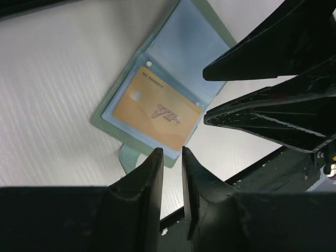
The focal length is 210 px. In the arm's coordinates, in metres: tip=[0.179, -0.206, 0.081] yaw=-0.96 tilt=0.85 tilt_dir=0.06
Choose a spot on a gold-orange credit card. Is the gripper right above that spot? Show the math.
Gold-orange credit card: at (157, 113)
Going straight down, the gripper lands at: (138, 135)
Error right in the picture ≈ 0.019 m
Error up in the picture ≈ 0.021 m
Picture right, in the arm's axes = (cos(yaw), sin(yaw)) = (cos(-0.96), sin(-0.96)) = (0.574, -0.819)
Picture up, in the arm's axes = (-sin(yaw), cos(yaw)) = (0.819, 0.574)
Move = error right * picture right + error up * picture up = 0.019 * (0.574, -0.819) + 0.021 * (0.819, 0.574) = (0.028, -0.004) m
New position = tip + move = (0.179, -0.206) + (0.028, -0.004) = (0.207, -0.210) m
Length of the move = sqrt(0.028^2 + (-0.004)^2) = 0.028 m
Lined up (within 0.02 m)? 0.028 >= 0.02, so no
